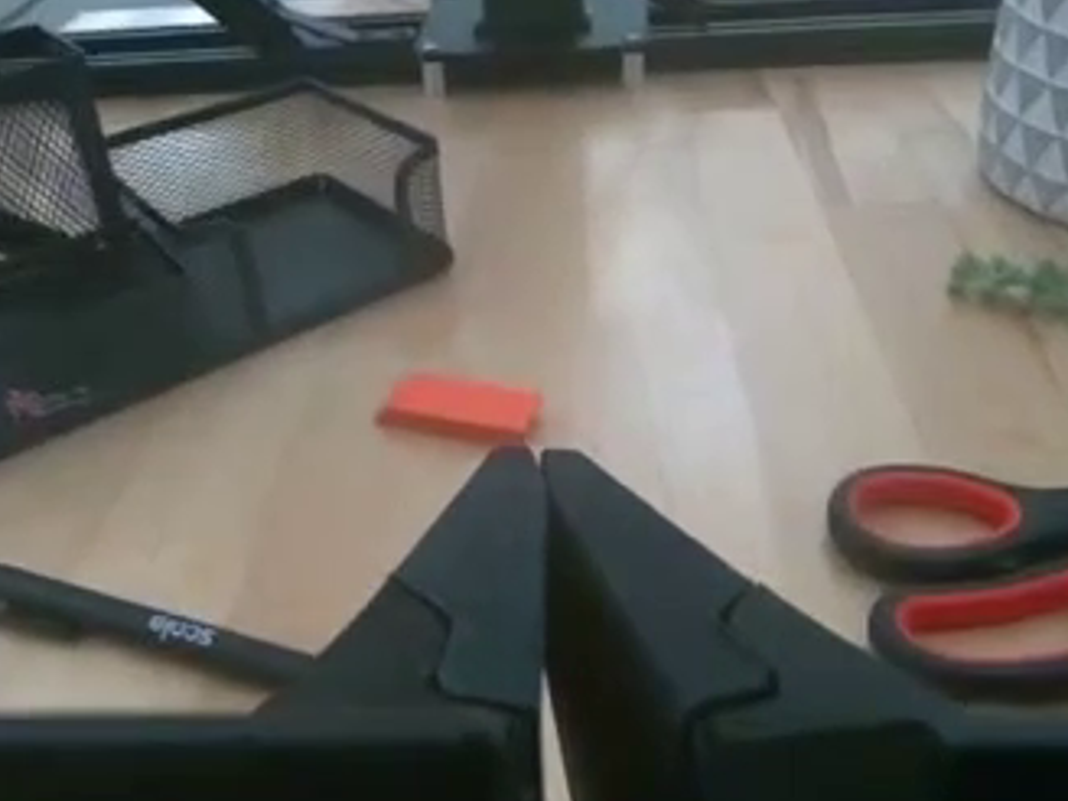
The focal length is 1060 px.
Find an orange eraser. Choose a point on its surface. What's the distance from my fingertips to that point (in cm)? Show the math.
Where the fingertips would meet: pixel (543, 521), depth ~ 10.9 cm
Orange eraser: pixel (463, 408), depth ~ 32.7 cm
Ahead = object depth - fingertip depth = 32.7 - 10.9 = 21.8 cm
Right of the fingertips ~ -0.3 cm
Down from the fingertips ~ 0.2 cm
Distance = sqrt(ahead**2 + right**2 + down**2) = sqrt(21.8**2 + (-0.3)**2 + 0.2**2) = 21.8 cm
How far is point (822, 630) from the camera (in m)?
0.07
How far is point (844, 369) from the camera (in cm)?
33.8
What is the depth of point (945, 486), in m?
0.28
